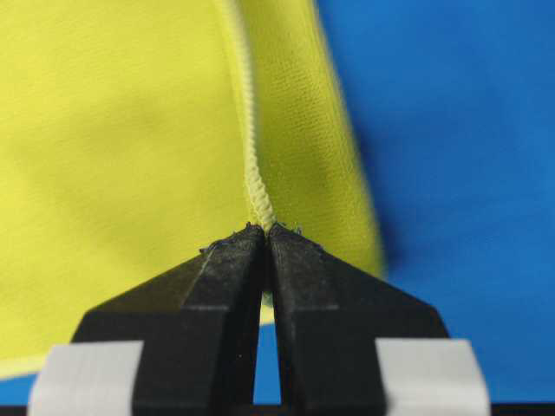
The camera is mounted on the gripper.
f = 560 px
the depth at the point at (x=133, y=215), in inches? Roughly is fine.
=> 8 inches or so.
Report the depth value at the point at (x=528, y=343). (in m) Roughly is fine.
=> 0.20 metres.
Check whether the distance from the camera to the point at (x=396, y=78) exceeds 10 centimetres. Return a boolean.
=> True
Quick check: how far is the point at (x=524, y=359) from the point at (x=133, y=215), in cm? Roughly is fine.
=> Estimated: 15 centimetres.
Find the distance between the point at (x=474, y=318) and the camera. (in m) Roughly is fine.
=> It's about 0.21 metres away.
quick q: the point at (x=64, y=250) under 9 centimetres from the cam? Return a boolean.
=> False
